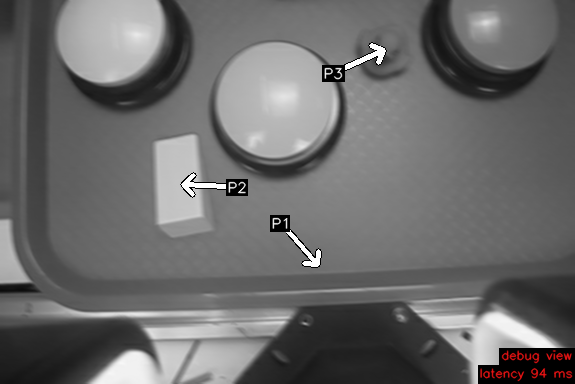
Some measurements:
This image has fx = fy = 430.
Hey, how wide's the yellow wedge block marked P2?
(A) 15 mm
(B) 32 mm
B

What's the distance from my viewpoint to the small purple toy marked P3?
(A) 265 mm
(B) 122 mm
A

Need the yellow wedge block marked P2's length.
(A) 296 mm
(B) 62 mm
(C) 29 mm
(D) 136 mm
B

